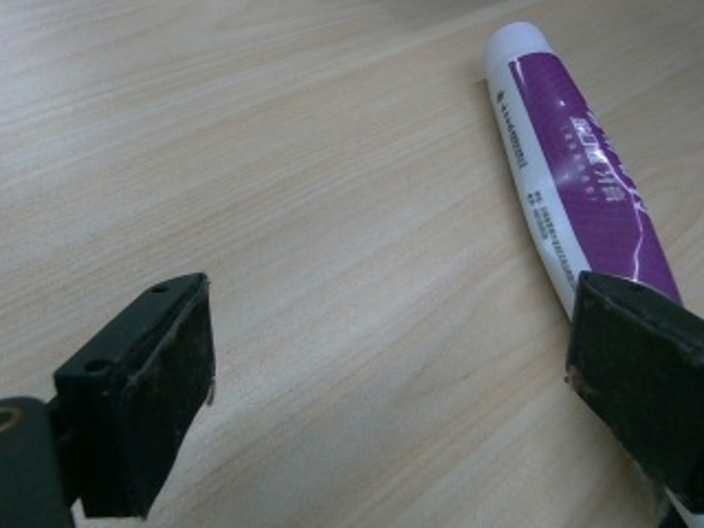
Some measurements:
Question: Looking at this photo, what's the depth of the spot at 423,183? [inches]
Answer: 7.1 in.

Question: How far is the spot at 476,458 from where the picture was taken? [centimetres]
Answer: 12.6 cm.

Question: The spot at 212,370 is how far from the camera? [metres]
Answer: 0.097 m.

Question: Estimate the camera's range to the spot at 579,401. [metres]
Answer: 0.140 m.

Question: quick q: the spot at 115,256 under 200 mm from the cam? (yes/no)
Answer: Yes.

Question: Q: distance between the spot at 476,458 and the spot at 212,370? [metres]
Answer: 0.074 m.

